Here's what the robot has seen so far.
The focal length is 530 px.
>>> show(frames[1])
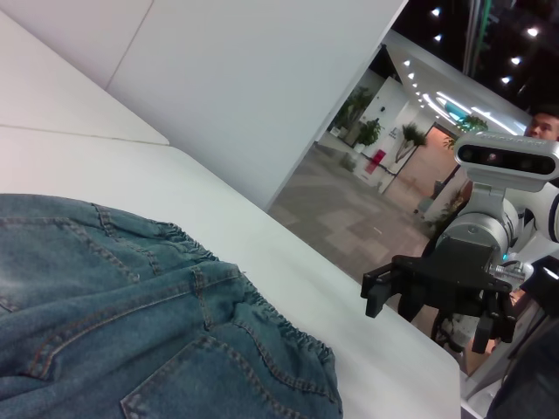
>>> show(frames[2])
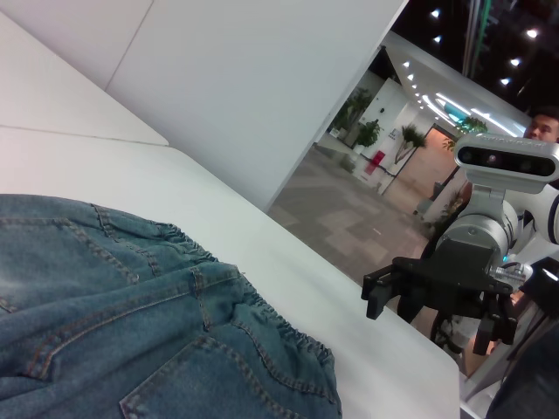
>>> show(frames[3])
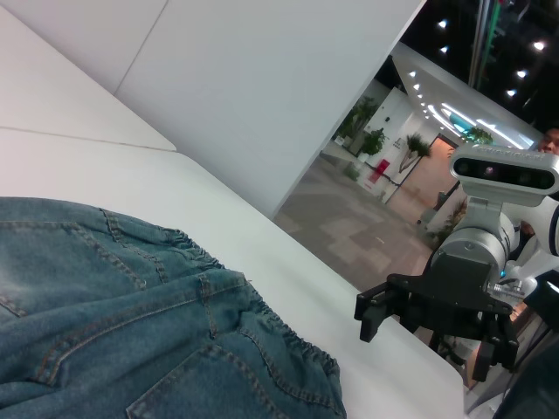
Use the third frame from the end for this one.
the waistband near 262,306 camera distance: 50.7 centimetres
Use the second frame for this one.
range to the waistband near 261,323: 47.3 centimetres
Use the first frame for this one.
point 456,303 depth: 45.3 centimetres
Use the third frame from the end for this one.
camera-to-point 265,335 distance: 45.6 centimetres
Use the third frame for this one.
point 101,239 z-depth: 46.8 centimetres
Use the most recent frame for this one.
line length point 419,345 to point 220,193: 38.2 centimetres
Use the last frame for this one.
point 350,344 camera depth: 62.8 centimetres
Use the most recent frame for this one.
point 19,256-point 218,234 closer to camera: point 19,256
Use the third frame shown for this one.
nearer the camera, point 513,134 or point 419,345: point 419,345
